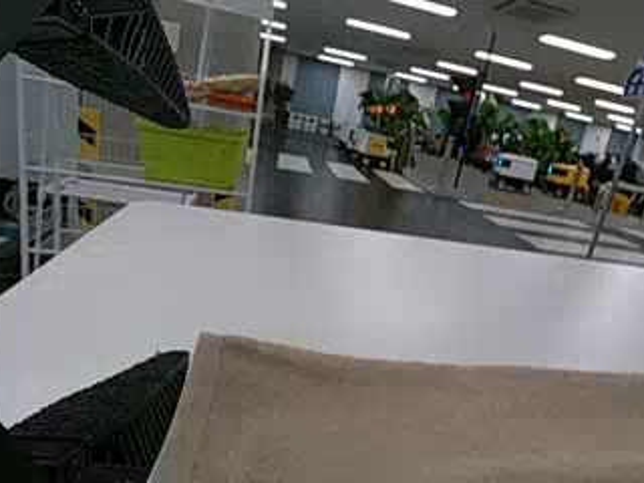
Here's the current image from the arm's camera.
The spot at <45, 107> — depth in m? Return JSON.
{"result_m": 1.71}

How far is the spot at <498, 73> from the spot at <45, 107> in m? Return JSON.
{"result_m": 6.55}

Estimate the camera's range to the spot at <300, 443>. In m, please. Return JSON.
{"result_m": 0.25}

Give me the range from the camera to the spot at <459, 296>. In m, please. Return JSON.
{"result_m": 0.52}

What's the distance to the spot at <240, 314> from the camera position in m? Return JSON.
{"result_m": 0.39}

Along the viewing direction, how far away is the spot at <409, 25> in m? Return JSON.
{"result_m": 6.19}

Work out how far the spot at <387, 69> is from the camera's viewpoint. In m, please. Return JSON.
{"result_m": 6.85}

